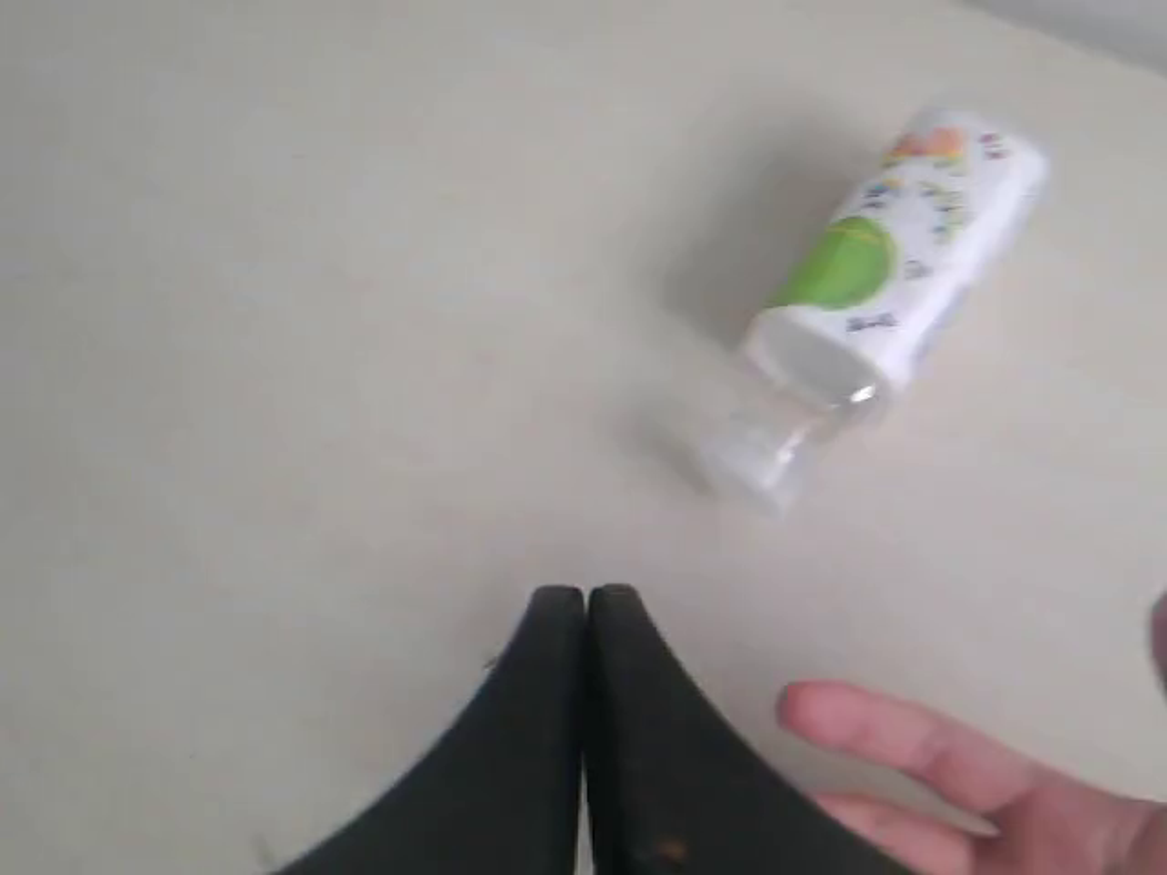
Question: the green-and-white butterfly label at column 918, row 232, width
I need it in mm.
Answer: 56 millimetres

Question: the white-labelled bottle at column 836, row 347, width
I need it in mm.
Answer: 56 millimetres

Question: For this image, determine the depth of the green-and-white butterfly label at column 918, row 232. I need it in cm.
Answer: 34.0 centimetres

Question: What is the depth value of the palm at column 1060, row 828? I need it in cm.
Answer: 22.6 centimetres

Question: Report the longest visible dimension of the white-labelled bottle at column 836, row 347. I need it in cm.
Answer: 17.6 centimetres

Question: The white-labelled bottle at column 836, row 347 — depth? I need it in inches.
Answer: 12.9 inches

